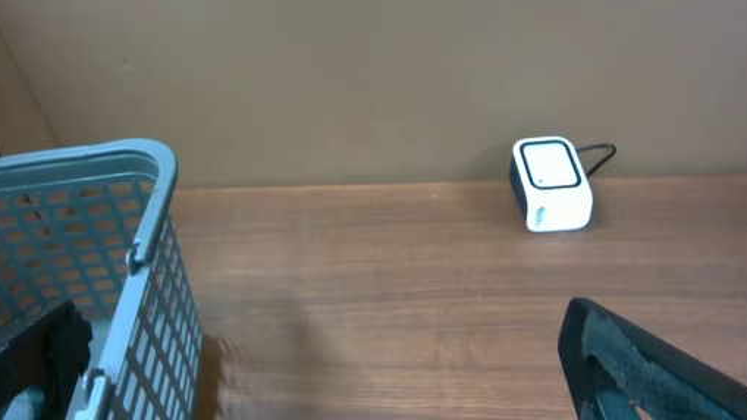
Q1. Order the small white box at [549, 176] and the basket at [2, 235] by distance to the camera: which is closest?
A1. The basket.

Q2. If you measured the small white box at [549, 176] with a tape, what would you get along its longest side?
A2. 140 millimetres.

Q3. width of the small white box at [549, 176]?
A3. 97 millimetres.

